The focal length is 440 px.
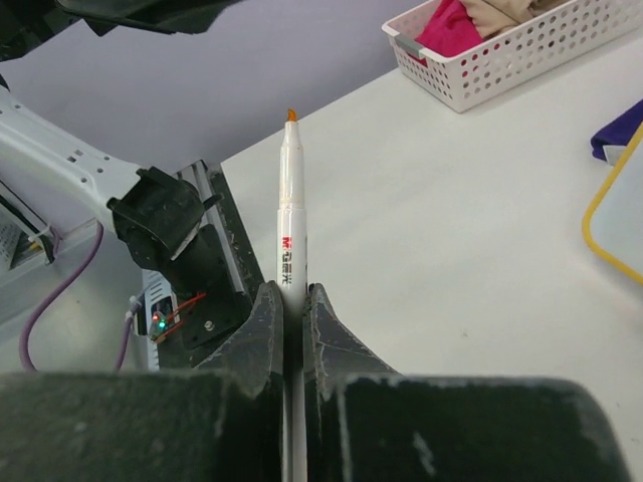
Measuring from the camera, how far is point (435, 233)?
1.510ft

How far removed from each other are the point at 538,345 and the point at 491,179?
0.683 feet

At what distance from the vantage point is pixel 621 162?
0.336 meters

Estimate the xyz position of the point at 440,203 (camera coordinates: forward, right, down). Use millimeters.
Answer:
(489, 132, -42)

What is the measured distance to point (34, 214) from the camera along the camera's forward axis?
2.303 feet

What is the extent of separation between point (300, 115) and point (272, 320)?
734 millimetres

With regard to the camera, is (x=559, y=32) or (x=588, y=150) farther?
(x=559, y=32)

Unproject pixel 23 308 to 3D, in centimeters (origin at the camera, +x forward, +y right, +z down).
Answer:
(63.3, -45.2, 10.3)

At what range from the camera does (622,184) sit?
0.336 m

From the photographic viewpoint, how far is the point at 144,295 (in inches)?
21.87

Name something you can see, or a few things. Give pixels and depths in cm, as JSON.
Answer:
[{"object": "white marker", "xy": [291, 236], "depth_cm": 13.8}]

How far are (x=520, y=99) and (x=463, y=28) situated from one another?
13.0 centimetres

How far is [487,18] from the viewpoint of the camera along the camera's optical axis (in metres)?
0.578

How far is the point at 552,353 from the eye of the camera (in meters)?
0.336

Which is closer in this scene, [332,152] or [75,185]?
[75,185]

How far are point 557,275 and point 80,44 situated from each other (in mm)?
676

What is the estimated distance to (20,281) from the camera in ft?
2.276

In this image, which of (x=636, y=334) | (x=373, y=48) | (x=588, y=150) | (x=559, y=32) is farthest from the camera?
(x=373, y=48)
